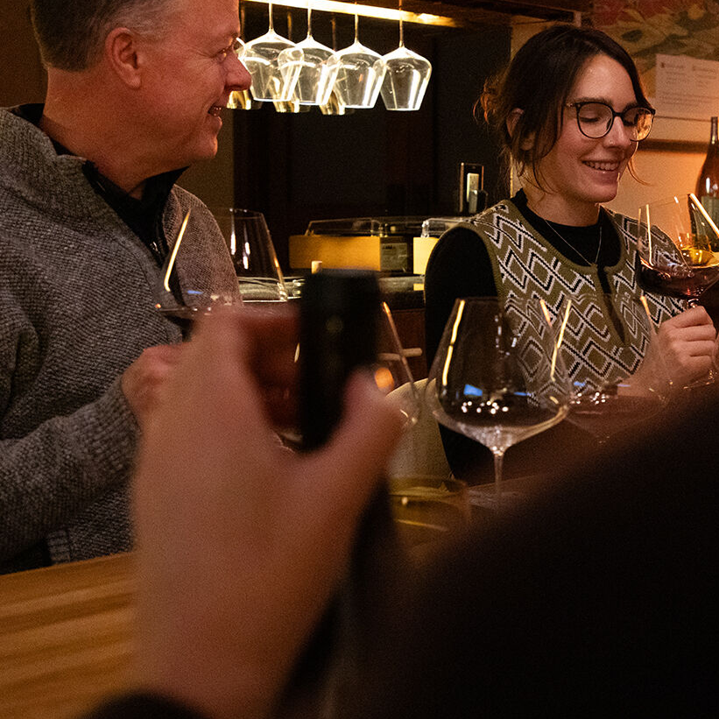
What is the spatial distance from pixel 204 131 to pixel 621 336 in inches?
34.1

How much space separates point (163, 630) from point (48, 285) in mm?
1116

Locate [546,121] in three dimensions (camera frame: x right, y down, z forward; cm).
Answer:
(37, -48, 217)

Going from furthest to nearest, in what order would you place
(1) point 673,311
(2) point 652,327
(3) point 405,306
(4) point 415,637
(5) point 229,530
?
(3) point 405,306 > (1) point 673,311 > (2) point 652,327 > (5) point 229,530 > (4) point 415,637

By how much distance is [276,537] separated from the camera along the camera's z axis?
253mm

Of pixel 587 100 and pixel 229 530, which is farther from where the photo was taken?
pixel 587 100

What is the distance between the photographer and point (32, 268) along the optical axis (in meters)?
1.30

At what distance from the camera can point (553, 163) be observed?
7.10 feet

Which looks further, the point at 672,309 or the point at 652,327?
the point at 672,309

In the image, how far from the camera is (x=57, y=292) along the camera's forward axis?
4.31 ft

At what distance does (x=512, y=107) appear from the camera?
225cm

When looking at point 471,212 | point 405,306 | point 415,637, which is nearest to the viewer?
point 415,637

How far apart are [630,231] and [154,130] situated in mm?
1119

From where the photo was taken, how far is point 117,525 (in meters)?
1.34

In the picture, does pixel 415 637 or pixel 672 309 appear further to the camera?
pixel 672 309

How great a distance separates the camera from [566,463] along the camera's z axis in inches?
8.9

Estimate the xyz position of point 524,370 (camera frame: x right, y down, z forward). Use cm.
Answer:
(14, 1, 91)

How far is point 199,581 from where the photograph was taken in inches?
10.0

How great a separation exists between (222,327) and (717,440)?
13 centimetres

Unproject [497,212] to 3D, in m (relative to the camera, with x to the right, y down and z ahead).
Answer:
(0.27, -0.29, 2.13)

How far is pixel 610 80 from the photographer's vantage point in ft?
7.09

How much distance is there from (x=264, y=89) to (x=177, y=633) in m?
2.81

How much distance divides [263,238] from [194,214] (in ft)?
1.86
